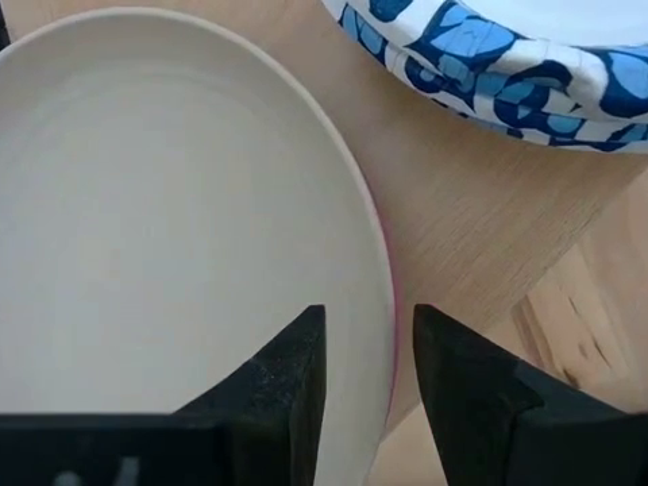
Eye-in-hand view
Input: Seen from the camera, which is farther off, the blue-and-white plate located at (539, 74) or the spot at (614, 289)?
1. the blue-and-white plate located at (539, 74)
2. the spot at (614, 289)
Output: 2.
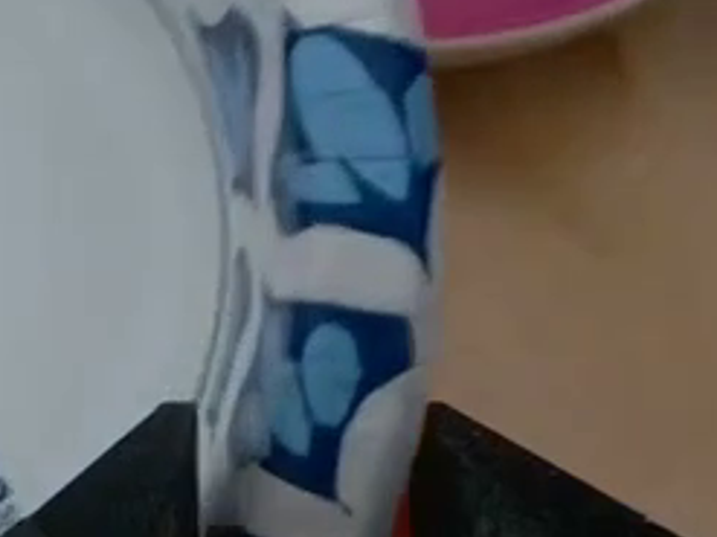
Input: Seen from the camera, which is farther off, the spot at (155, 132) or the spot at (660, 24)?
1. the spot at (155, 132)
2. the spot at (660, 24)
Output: 2.
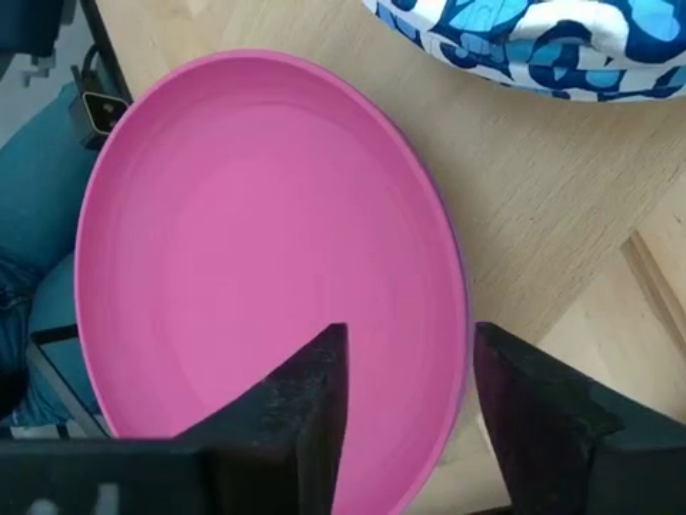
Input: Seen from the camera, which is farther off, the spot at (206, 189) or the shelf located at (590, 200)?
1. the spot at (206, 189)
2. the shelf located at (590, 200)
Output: 1.
